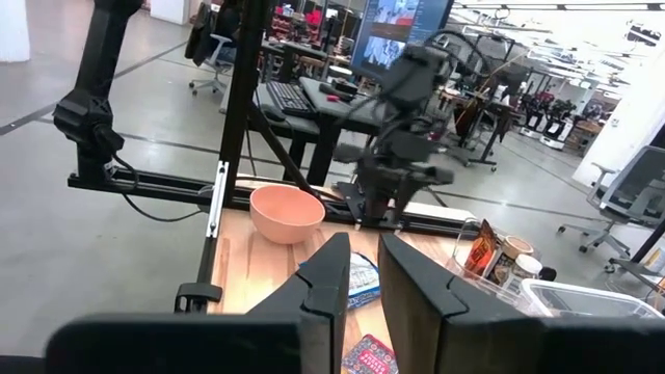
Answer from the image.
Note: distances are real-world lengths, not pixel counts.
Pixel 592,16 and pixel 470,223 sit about 5.6 meters from each other.
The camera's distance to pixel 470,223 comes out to 0.9 meters.
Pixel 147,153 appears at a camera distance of 2.6 meters.
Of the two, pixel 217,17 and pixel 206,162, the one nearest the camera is pixel 206,162.
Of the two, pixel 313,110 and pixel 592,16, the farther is pixel 592,16.
